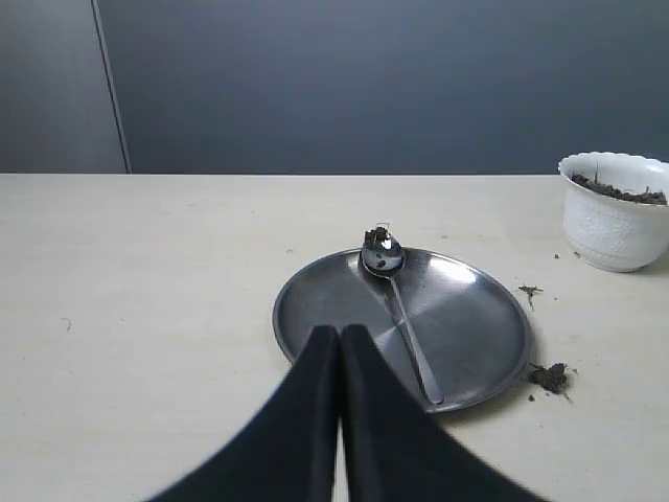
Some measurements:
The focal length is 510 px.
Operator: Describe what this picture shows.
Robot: A metal spoon lies on a round grey plate on a pale tabletop, with clumps of dark soil beside it, a white pot of soil at the right, and dark gripper fingers reaching in from the bottom.
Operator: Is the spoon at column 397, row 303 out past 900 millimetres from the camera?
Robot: no
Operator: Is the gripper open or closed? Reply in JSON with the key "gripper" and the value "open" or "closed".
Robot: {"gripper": "closed"}
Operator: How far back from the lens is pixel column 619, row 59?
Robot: around 922 millimetres
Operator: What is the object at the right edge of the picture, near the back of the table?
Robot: It is a white pot with a scalloped rim, holding dark soil.
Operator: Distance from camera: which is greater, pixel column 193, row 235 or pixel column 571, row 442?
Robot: pixel column 193, row 235
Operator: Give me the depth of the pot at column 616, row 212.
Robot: around 453 millimetres
